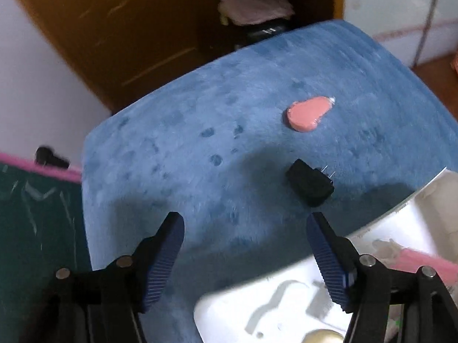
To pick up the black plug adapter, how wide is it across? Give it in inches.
1.6 inches.

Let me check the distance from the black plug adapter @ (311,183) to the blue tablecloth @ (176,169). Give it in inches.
7.5 inches.

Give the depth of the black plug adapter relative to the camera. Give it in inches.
10.0 inches.

